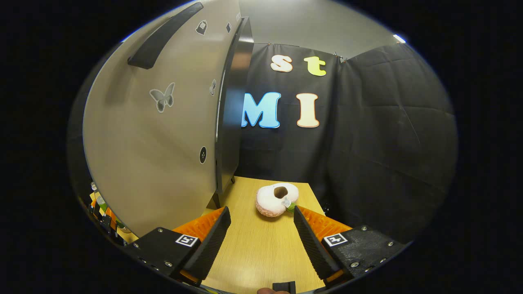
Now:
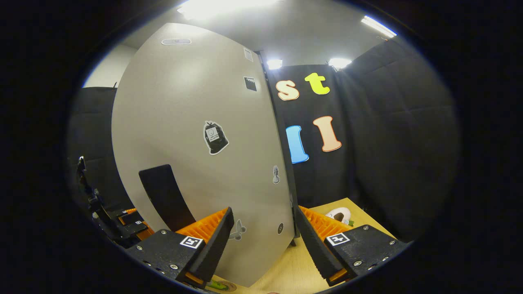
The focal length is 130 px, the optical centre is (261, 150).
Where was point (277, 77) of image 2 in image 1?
[276, 51]
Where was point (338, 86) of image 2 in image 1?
[337, 73]
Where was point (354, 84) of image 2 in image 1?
[353, 74]
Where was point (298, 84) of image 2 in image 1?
[294, 61]
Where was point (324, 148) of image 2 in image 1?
[299, 123]
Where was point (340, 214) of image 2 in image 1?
[283, 189]
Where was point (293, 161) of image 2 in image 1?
[262, 124]
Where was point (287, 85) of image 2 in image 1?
[283, 60]
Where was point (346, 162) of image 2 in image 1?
[320, 144]
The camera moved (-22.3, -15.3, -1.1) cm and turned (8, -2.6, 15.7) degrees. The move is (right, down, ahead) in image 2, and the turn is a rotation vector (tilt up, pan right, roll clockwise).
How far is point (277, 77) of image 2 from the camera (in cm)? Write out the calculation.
Same point in image 1: (276, 51)
Lens distortion: too large to triangulate
Depth by eye ≈ 102.4 cm
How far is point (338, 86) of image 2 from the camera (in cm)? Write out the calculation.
Same point in image 1: (337, 73)
Lens distortion: too large to triangulate
Depth by eye ≈ 94.7 cm
